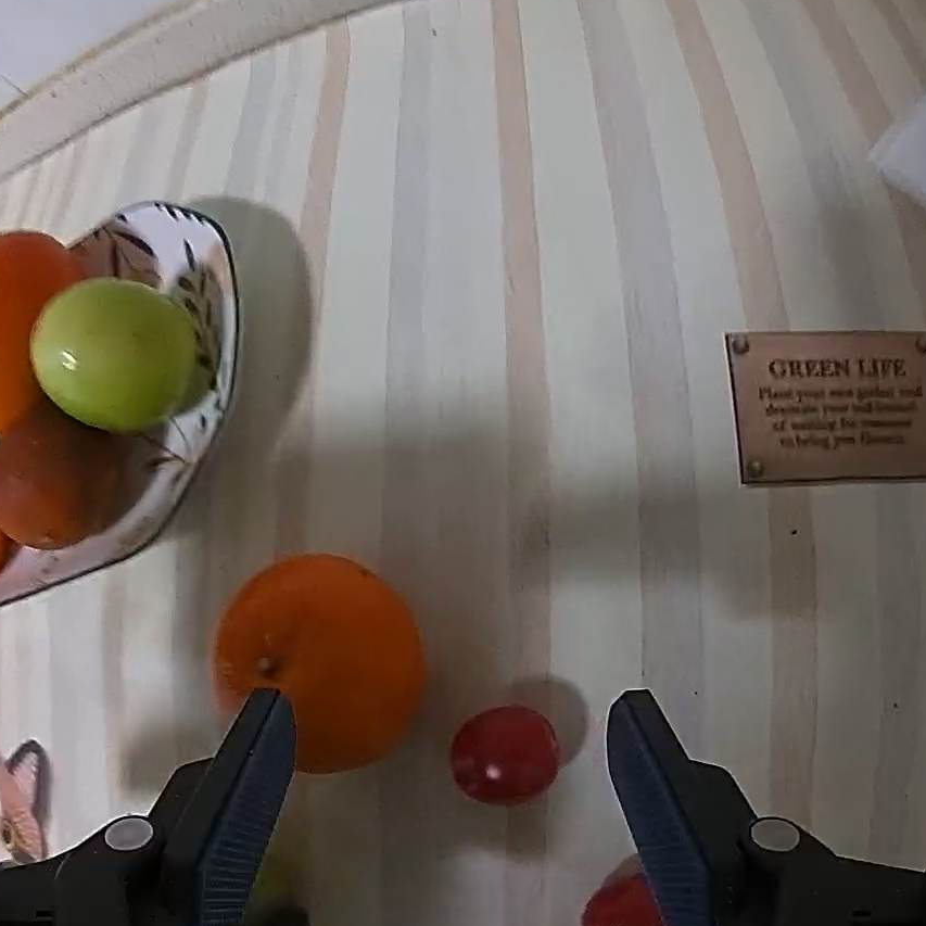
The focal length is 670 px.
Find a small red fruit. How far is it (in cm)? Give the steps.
Position in the image: (505, 756)
Edge pixels: (452, 766), (557, 744)
Span in pixels = sqrt((557 - 452)^2 + (766 - 744)^2) = 107 px
Real span ≈ 3.0 cm
Depth = focal length * real span / span in pixels = 670 * 3.0 / 107 = 18.8 cm
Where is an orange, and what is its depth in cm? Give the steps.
Position in the image: (318, 629)
Edge pixels: (238, 591), (406, 728)
Span in pixels = sqrt((406 - 238)^2 + (728 - 591)^2) = 217 px
Real span ≈ 6.0 cm
Depth = focal length * real span / span in pixels = 670 * 6.0 / 217 = 18.5 cm
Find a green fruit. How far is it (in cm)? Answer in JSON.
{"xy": [113, 350], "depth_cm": 19.4}
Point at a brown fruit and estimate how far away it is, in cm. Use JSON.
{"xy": [52, 477], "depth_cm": 20.6}
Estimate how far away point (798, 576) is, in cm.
17.5
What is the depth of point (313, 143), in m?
0.255
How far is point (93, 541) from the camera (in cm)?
23.6
